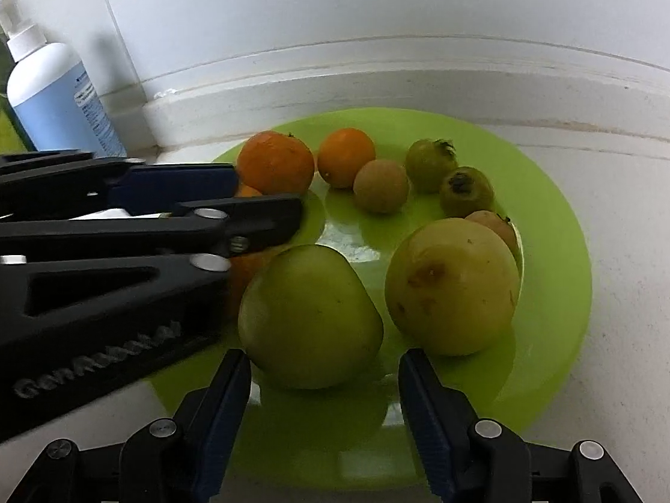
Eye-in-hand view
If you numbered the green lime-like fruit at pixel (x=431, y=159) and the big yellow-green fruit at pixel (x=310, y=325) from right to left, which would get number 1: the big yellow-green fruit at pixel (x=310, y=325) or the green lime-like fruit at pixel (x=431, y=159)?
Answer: the green lime-like fruit
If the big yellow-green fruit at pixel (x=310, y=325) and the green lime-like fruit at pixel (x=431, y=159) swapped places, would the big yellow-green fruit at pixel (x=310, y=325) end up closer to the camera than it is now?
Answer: no
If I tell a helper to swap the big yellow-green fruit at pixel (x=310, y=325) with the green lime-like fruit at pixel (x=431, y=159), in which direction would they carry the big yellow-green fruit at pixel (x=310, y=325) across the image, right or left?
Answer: right
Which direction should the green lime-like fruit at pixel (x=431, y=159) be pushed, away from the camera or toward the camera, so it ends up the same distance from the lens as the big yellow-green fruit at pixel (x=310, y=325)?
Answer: toward the camera
